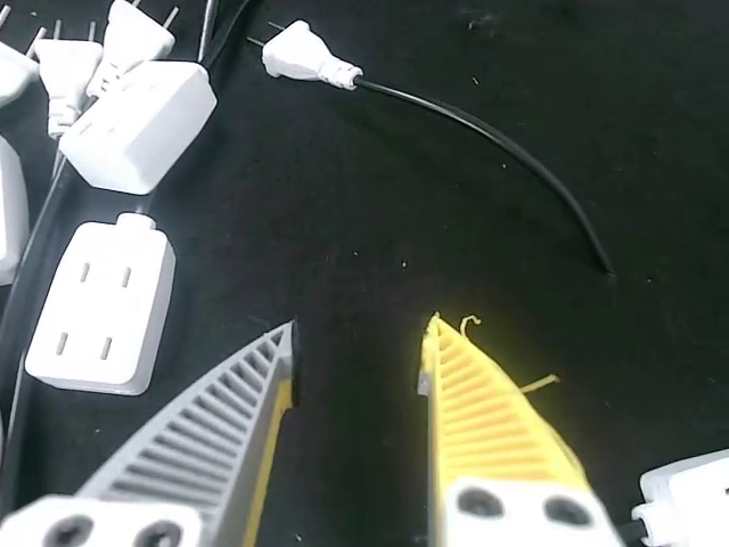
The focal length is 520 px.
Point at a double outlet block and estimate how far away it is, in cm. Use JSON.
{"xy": [103, 304], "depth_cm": 14.9}
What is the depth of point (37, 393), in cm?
15.3
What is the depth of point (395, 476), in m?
0.160
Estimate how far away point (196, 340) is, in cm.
17.1
